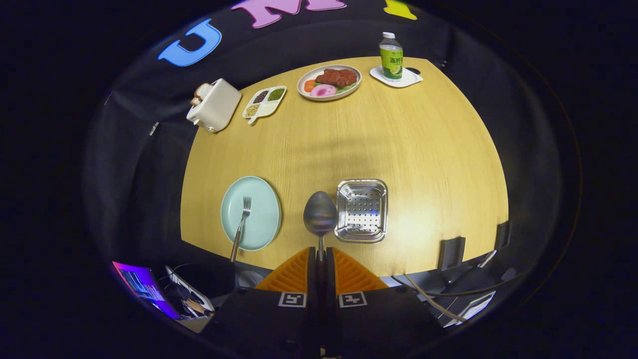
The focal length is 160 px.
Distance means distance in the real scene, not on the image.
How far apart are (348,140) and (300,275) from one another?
0.345 m

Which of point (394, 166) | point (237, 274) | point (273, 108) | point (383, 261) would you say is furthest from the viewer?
point (237, 274)

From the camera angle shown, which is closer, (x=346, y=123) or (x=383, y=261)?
(x=383, y=261)

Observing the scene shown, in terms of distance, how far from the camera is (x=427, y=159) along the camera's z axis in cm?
30.2

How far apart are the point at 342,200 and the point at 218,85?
671 millimetres

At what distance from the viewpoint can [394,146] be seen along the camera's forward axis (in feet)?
1.089

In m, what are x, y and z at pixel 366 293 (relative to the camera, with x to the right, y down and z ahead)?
(0.021, 0.060, 0.060)

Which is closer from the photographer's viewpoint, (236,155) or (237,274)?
(236,155)

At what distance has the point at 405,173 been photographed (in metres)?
0.310

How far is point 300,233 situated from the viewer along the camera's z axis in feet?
1.126

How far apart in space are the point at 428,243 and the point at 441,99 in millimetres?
445

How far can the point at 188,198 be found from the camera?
513mm

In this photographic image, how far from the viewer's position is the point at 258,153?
0.441 metres

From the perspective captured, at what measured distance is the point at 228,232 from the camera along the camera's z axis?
381mm

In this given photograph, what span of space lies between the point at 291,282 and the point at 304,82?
0.605m

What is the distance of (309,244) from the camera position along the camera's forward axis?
1.090ft

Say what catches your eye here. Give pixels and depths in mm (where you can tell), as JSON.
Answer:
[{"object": "lit screen", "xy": [142, 285]}, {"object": "light wooden table", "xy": [398, 145], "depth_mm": 329}, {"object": "black cloth wall", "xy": [149, 124]}]

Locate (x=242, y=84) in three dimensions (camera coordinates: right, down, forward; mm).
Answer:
(-413, -603, 608)
